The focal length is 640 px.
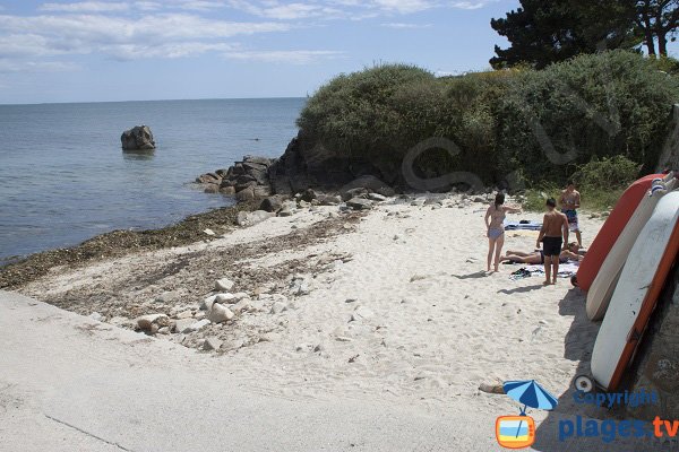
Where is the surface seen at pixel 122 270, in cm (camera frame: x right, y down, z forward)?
(-523, 108, 1548)

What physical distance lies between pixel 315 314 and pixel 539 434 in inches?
190

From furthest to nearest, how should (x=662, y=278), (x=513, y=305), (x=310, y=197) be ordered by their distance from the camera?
1. (x=310, y=197)
2. (x=513, y=305)
3. (x=662, y=278)

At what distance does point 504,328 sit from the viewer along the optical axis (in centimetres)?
850

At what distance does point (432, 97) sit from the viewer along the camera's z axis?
23.2 m

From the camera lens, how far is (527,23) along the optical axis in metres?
33.0

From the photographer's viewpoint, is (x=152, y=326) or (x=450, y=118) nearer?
(x=152, y=326)

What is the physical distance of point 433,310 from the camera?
31.2 ft

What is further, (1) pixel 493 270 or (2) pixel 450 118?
(2) pixel 450 118

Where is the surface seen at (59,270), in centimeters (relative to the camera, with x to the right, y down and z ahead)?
(-711, 114, 1630)

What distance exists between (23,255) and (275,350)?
1279 cm

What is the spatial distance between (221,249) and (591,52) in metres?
21.8

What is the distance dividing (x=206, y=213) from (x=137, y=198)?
689 cm

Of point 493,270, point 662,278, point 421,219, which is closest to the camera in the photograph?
point 662,278

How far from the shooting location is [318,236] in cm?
1639

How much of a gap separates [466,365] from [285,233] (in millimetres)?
10831

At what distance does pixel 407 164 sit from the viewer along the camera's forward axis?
76.5 feet

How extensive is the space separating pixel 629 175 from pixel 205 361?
44.9 ft

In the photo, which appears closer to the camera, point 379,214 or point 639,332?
point 639,332

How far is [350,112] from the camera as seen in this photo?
80.4 ft

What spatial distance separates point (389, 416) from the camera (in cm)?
643

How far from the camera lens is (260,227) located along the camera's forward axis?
1933 centimetres

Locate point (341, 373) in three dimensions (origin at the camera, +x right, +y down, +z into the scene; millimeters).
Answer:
(21, 1800, 7820)
